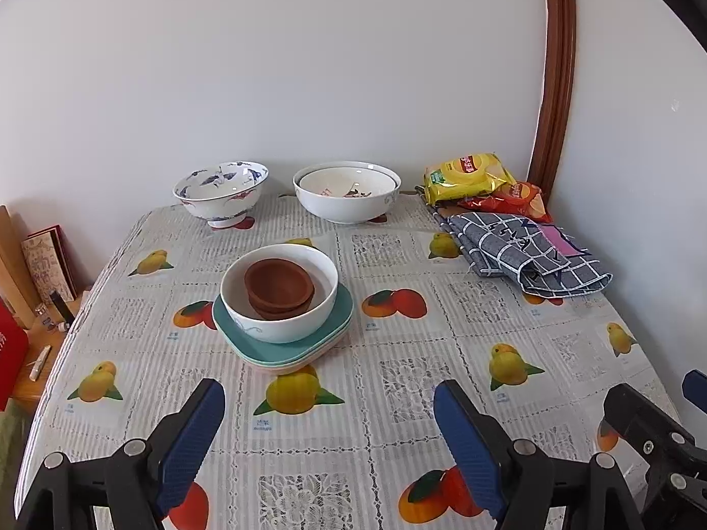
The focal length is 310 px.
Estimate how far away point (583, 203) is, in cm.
53.5
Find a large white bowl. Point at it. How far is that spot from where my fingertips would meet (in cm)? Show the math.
Where the fingertips would meet: pixel (328, 382), depth ~ 13.1 cm
Large white bowl: pixel (381, 181), depth ~ 58.2 cm
Ahead = object depth - fingertip depth = 58.2 - 13.1 = 45.1 cm
Right of the fingertips ~ 10.2 cm
Down from the fingertips ~ -27.0 cm
Straight-line distance = sqrt(ahead**2 + right**2 + down**2) = sqrt(45.1**2 + 10.2**2 + (-27.0)**2) = 53.5 cm
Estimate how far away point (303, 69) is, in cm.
49.1
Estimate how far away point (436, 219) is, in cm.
56.0
